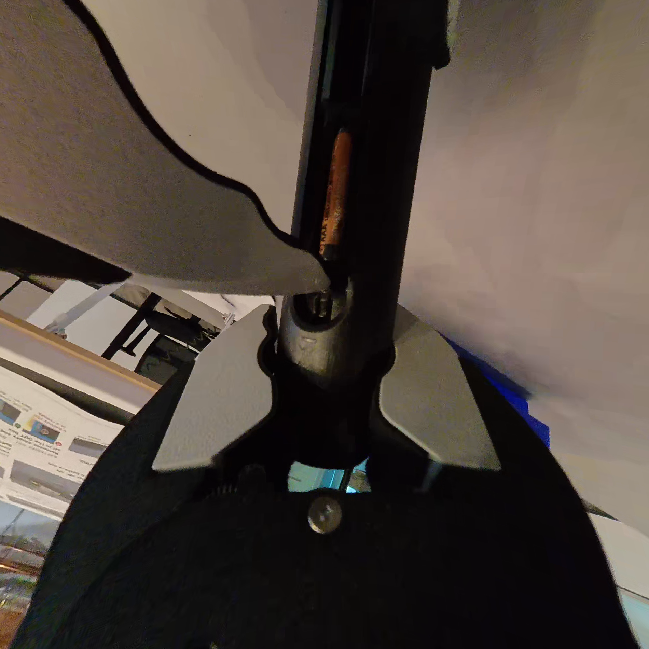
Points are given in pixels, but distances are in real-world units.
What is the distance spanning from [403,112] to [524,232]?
0.122 meters

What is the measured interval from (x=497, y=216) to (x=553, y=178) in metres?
0.029

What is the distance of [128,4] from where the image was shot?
0.453ft

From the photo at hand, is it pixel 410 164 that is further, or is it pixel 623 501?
pixel 623 501

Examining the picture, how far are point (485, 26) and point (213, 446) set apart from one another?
164 mm

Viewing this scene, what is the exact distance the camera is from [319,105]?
0.264 feet

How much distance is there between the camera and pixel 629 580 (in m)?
3.120

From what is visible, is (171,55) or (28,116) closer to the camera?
(28,116)

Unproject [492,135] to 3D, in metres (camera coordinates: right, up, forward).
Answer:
(0.077, 0.086, 0.125)

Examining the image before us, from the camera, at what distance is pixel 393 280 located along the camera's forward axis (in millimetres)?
87

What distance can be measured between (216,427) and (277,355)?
36 millimetres

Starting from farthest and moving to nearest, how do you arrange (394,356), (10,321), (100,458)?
(10,321) → (394,356) → (100,458)

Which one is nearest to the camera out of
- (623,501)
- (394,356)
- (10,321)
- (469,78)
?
(394,356)

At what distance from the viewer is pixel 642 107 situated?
0.331ft

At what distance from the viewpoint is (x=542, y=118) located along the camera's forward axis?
4.48 inches

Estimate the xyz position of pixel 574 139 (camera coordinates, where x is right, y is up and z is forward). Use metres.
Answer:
(0.105, 0.078, 0.116)

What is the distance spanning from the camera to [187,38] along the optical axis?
0.465 feet

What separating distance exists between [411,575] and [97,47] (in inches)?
3.32

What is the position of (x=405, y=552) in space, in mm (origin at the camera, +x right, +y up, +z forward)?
(13, -37, 44)

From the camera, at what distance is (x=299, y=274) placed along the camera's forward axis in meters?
0.070

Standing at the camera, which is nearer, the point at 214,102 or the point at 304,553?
the point at 304,553

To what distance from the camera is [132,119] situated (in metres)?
0.039

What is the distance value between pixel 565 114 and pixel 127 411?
1.313ft
